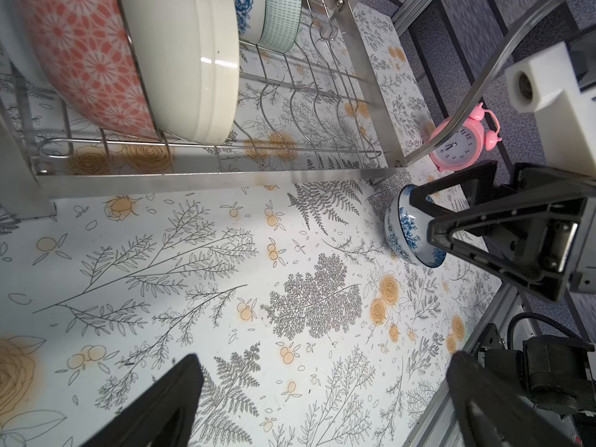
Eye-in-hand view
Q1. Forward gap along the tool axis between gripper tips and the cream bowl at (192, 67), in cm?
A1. About 10.6 cm, forward only.

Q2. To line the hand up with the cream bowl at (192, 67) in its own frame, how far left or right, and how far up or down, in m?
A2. Go 0.075 m to the left and 0.096 m up.

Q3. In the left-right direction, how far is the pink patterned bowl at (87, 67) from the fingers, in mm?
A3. Probably 115 mm to the left.

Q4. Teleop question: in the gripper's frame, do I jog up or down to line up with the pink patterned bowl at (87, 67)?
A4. Shift up.

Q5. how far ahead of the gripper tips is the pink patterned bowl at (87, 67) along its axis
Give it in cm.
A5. 8.0 cm.

